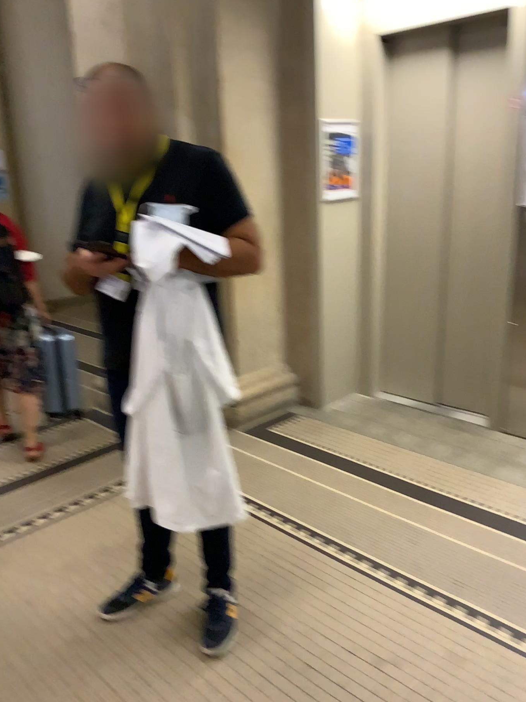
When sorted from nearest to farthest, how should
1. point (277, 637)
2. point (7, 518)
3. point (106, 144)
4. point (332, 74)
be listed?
point (106, 144)
point (277, 637)
point (7, 518)
point (332, 74)

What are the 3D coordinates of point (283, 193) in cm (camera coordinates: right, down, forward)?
(12, -94, 370)

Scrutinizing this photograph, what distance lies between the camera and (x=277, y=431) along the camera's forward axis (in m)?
3.72

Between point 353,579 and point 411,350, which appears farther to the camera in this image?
point 411,350

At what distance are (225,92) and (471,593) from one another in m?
2.71

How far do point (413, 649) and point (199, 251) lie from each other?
1424mm

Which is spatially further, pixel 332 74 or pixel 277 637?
pixel 332 74

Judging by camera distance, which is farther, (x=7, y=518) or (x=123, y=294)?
(x=7, y=518)

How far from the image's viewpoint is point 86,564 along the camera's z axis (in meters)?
2.47

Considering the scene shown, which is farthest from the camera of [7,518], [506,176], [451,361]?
[451,361]

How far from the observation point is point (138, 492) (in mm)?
1794

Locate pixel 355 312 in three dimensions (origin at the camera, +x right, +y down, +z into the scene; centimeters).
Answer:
(60, -25, 400)

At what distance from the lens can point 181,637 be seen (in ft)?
6.74

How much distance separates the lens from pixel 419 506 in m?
2.81

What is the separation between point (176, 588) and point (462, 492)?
4.67 ft

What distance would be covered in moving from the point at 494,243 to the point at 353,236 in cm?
84

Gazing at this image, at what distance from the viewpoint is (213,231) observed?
178 cm

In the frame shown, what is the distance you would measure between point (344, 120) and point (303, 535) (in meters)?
2.42

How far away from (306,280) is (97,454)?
1610 millimetres

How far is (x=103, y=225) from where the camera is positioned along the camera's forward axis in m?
1.85

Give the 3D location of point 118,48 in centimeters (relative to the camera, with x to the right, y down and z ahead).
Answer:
(-78, -163, 334)

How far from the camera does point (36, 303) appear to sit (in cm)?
346

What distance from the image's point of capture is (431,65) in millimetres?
3497
